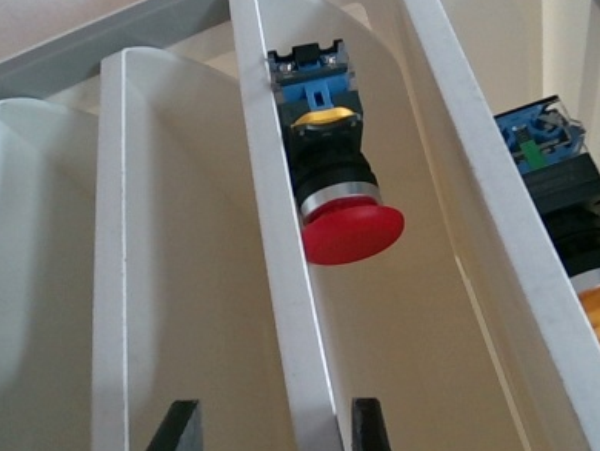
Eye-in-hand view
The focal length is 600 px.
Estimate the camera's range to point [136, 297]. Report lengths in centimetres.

Approx. 21.8 cm

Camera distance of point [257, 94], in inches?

Approx. 8.5 in

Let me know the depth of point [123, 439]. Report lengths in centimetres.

Approx. 18.6 cm

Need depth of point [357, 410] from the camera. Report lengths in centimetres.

Approx. 15.2 cm

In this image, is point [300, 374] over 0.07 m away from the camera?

Yes

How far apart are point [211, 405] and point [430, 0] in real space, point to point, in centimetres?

Approx. 18.0 cm

